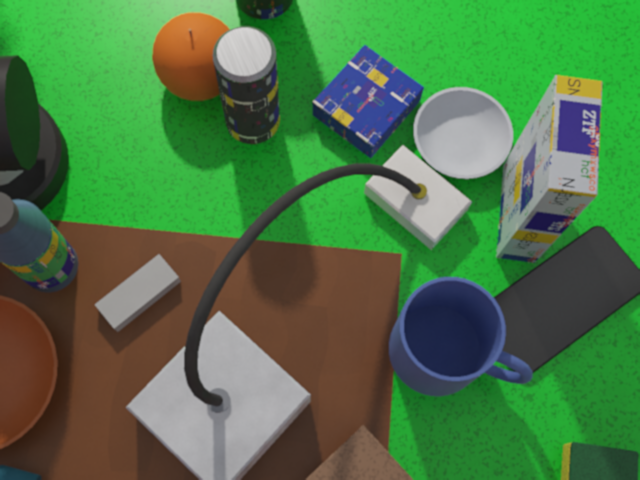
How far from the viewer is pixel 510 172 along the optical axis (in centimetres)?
79.3

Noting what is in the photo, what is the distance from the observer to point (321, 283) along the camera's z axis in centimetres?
79.5

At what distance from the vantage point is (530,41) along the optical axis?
0.88 meters

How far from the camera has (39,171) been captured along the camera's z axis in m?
0.79

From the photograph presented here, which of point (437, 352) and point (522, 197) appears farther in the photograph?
point (437, 352)

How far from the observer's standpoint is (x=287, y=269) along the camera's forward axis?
79.8 cm

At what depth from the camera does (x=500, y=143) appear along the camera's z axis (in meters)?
0.83

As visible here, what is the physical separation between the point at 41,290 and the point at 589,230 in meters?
0.51

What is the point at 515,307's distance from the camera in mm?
784

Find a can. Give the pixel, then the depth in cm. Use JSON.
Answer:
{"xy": [248, 83], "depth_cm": 71.4}

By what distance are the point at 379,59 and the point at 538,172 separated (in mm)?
230

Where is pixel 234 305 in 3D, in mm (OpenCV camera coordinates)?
(-78, 60, 787)

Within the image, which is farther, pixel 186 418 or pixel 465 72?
pixel 465 72

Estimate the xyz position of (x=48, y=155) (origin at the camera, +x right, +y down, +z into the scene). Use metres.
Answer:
(-0.250, -0.078, 0.791)

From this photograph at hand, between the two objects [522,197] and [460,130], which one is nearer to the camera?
[522,197]

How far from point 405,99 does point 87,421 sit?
1.361 feet

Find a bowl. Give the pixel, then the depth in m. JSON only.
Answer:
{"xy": [463, 132], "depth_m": 0.840}

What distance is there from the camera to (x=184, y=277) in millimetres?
794

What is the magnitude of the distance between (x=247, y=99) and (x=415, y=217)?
187mm
